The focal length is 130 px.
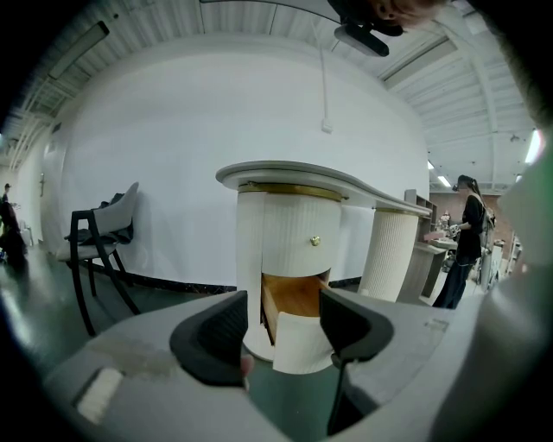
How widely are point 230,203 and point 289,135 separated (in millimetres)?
601

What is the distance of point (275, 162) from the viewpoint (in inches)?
8.96

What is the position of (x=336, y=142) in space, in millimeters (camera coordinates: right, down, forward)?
(426, -638, 858)

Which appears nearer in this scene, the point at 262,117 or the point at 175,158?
the point at 175,158

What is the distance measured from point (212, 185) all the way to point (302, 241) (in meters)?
0.683

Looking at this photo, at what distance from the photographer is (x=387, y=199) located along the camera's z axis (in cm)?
39.6

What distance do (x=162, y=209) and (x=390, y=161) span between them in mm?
2000

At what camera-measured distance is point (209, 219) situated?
0.757 meters

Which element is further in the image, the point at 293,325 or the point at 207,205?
the point at 207,205

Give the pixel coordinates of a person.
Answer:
(471, 232)

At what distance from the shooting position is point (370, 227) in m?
1.020

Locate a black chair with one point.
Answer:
(104, 232)

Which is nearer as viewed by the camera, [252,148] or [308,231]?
[308,231]

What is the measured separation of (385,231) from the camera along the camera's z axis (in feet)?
2.059

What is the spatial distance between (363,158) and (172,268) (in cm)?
172.1

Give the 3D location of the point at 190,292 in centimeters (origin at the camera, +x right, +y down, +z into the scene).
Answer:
(-66.7, 49.9, 78.6)

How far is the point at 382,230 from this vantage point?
0.647 meters

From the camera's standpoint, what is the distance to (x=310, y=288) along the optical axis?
46.7 centimetres

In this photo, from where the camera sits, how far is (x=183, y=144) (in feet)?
2.105
